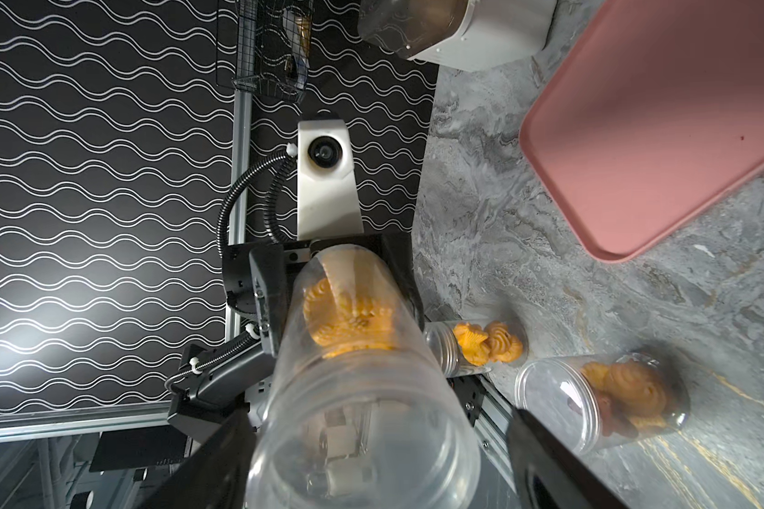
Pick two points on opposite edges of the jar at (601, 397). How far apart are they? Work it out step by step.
True size ≈ 7.7 cm
Edges: (599, 354), (605, 447)
Size in the image = √((605 - 599)² + (447 - 354)²) = 93 px
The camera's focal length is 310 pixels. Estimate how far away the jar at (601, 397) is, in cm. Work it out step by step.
Distance from the camera = focal length · true size / size in the image = 310 · 7.7 / 93 = 25.7 cm
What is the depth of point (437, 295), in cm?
61.3
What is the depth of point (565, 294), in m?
0.354
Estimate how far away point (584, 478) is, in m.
0.070
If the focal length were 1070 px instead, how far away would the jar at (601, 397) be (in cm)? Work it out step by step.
Distance from the camera = focal length · true size / size in the image = 1070 · 7.7 / 93 = 88.6 cm
